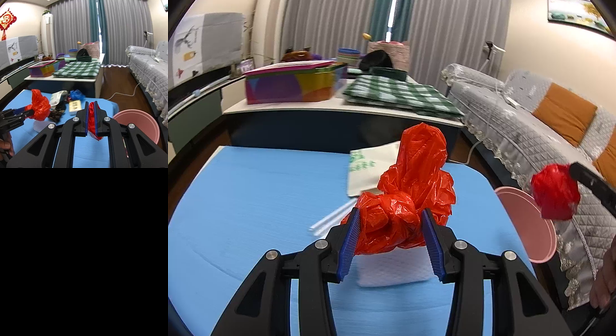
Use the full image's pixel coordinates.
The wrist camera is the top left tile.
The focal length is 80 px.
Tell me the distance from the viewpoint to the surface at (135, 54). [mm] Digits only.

1224

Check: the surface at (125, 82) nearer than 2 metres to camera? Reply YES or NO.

YES

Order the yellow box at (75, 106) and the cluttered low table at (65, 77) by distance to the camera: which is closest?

yellow box

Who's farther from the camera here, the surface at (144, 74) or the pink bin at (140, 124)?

surface at (144, 74)

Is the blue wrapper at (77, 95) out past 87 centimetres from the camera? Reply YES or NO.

NO

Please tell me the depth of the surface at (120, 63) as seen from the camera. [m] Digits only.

1.988

